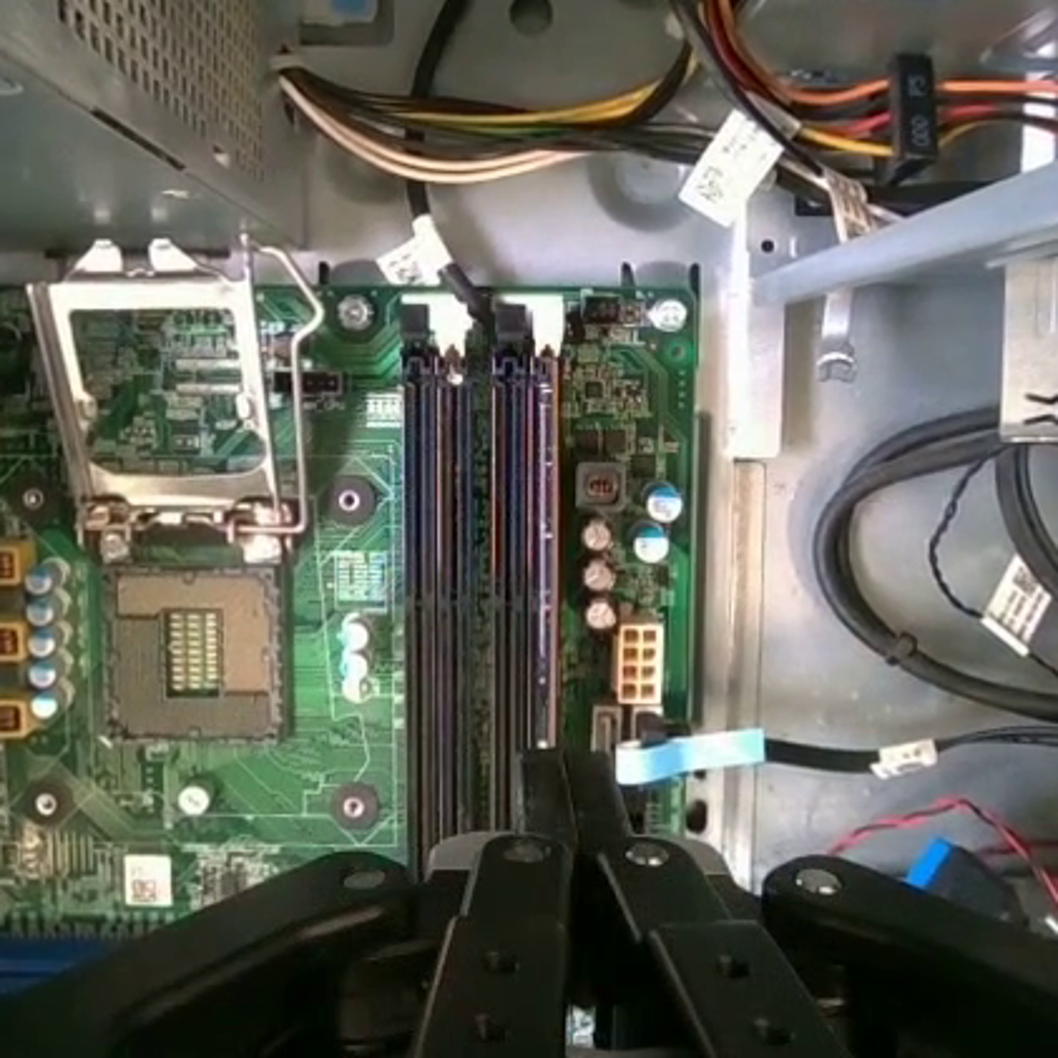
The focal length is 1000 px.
Operator: Do you know how wide the processor socket is? No need to be exact.
Robot: 0.04 meters
